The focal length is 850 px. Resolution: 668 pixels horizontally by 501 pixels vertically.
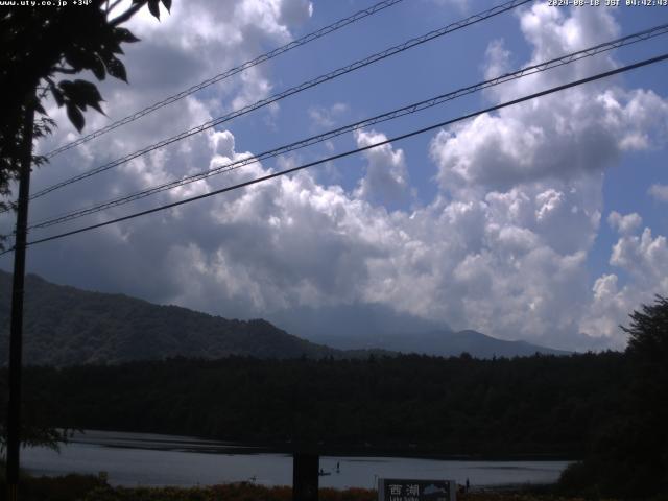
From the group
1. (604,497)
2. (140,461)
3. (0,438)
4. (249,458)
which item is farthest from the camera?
(249,458)

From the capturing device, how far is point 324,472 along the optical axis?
169 ft

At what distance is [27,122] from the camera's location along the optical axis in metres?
8.88

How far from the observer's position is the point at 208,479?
42.6 meters

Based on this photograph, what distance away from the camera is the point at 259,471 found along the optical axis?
53344mm

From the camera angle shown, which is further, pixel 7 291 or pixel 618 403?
pixel 7 291

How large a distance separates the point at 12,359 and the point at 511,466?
58.5 metres

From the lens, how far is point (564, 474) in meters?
40.9

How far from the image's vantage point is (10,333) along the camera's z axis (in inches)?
752

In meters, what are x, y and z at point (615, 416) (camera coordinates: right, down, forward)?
(13.42, 7.94, 40.53)

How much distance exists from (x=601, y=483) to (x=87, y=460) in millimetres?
35303

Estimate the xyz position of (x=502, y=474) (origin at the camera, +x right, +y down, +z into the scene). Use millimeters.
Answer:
(11475, 15241, 57844)

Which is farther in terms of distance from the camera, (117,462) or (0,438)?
(117,462)

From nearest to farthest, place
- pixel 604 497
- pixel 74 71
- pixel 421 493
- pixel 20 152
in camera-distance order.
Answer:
pixel 74 71 < pixel 20 152 < pixel 421 493 < pixel 604 497

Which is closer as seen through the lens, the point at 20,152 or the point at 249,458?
the point at 20,152

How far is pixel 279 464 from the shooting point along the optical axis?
62000 millimetres

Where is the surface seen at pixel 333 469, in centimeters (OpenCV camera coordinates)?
(-4, 1559, 6056)

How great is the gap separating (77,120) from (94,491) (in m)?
19.1

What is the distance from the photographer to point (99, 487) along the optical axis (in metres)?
23.3

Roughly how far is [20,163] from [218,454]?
2635 inches

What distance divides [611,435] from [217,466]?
27826 millimetres

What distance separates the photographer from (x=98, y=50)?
5621 mm

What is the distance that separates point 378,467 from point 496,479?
14.2 metres
